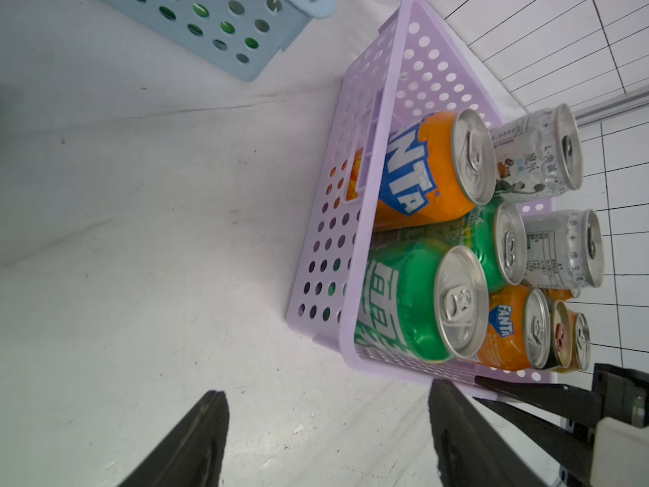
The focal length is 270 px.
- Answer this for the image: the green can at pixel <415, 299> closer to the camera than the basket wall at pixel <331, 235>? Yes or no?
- yes
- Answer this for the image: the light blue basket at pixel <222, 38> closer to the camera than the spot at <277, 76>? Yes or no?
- yes
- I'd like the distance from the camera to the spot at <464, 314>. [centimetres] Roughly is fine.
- ~16 centimetres
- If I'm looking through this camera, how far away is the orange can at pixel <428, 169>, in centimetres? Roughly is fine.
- ~17 centimetres
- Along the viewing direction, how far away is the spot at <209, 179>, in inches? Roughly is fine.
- ~7 inches
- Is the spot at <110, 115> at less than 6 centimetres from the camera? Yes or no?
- no
